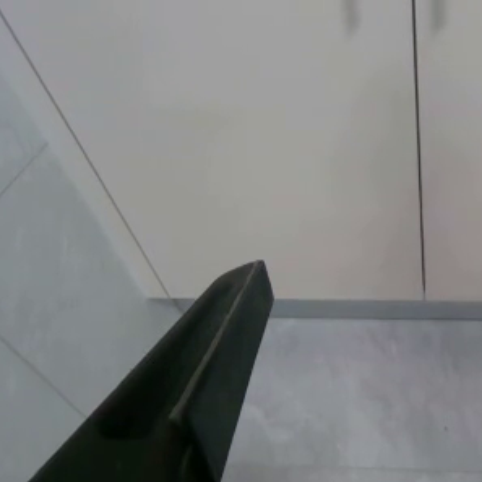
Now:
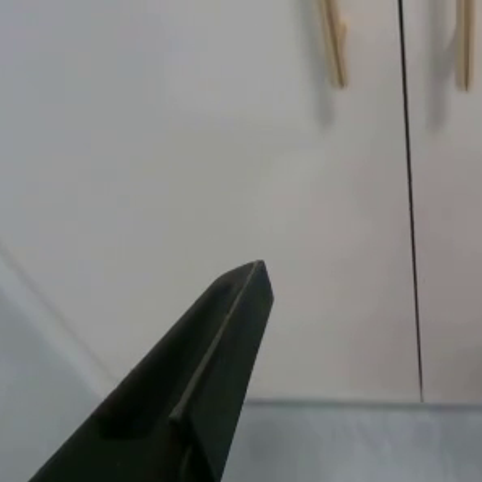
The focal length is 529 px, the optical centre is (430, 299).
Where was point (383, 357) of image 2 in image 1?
[391, 250]
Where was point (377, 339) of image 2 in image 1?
[386, 231]
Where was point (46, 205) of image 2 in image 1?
[124, 102]
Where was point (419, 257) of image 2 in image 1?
[421, 146]
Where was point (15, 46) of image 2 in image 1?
out of view
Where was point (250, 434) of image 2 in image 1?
[274, 340]
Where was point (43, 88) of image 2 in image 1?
out of view
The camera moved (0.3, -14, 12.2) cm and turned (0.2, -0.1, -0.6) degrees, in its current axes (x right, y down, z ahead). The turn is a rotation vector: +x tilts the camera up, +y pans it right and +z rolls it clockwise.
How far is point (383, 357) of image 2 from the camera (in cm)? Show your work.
In image 1: (391, 250)
Lens distortion: small
With the camera's turn undone = (391, 250) rotated by (-0.2, 0.1, 0.6) degrees = (392, 251)
Parallax in y = 251 - 357 = -106 px
Pixels from centre = 251 - 299 = -48 px
Depth = (focal length * move down - pixels from centre * move ahead) / parallax = (529 * (-14) - (-48) * 12.2) / (-106) = (-7406 - (-585.6)) / (-106) = -6820.4 / (-106) = 64.3 cm
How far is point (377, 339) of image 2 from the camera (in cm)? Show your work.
In image 1: (386, 231)
Lens distortion: small
With the camera's turn undone = (386, 231) rotated by (-0.2, 0.1, 0.6) degrees = (388, 232)
Parallax in y = 232 - 339 = -107 px
Pixels from centre = 232 - 299 = -67 px
Depth = (focal length * move down - pixels from centre * move ahead) / parallax = (529 * (-14) - (-67) * 12.2) / (-107) = (-7406 - (-817.4)) / (-107) = -6588.6 / (-107) = 61.6 cm
